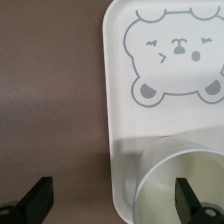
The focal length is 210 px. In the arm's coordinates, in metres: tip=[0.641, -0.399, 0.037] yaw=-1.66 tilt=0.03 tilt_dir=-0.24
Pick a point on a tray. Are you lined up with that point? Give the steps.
Tray: at (114, 140)
Going straight down, the gripper lands at: (116, 172)
Gap right in the picture: about 0.000 m
Gap up in the picture: about 0.031 m
Picture right, in the arm's axes = (cos(yaw), sin(yaw)) = (cos(-1.66), sin(-1.66)) = (-0.089, -0.996)
Picture up, in the arm's axes = (-sin(yaw), cos(yaw)) = (0.996, -0.089)
Move = gap right * picture right + gap up * picture up = 0.000 * (-0.089, -0.996) + 0.031 * (0.996, -0.089) = (0.031, -0.003) m
Target = tip + move = (0.641, -0.399) + (0.031, -0.003) = (0.672, -0.402) m
Length of the move = sqrt(0.031^2 + (-0.003)^2) = 0.031 m
Lined up (within 0.02 m)? 0.031 >= 0.02, so no
